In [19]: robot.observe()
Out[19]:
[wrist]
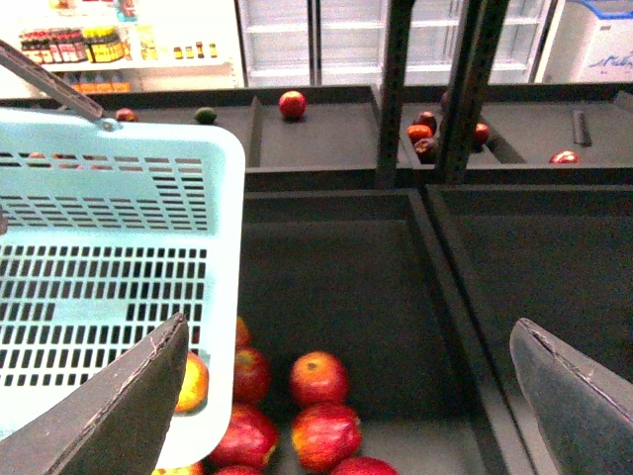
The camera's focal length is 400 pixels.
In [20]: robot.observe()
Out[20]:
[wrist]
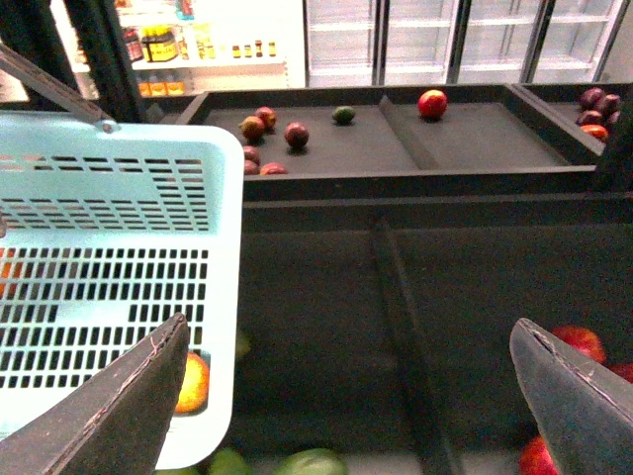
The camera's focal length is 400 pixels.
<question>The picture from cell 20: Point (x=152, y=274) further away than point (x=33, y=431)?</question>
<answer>Yes</answer>
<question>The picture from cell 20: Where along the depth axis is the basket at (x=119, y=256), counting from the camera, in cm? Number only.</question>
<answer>50.7</answer>
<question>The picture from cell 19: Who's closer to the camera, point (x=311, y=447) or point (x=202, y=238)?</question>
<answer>point (x=311, y=447)</answer>
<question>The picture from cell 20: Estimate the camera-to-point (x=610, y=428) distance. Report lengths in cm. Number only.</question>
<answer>7.0</answer>
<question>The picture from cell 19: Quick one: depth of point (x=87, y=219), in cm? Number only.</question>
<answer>49.6</answer>
